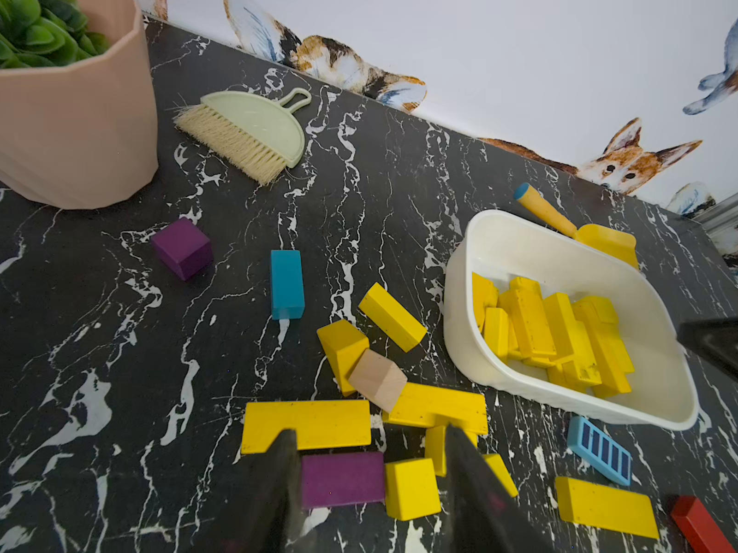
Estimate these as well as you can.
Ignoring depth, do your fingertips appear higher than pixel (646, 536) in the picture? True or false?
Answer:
true
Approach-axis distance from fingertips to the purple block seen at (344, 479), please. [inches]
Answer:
around 2.6 inches
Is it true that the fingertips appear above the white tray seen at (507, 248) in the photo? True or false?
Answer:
false
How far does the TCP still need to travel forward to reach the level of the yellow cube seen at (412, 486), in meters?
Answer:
around 0.062 meters
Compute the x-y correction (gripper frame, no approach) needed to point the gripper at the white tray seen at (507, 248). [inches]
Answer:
right 5.9 inches, then down 1.9 inches
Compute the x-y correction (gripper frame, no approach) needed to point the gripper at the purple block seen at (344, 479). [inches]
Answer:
left 0.8 inches, then down 5.0 inches
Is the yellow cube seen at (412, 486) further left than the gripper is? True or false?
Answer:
false
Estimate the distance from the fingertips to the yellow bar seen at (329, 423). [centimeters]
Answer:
around 14.3 centimeters
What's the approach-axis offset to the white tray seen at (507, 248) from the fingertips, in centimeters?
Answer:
around 25.4 centimeters
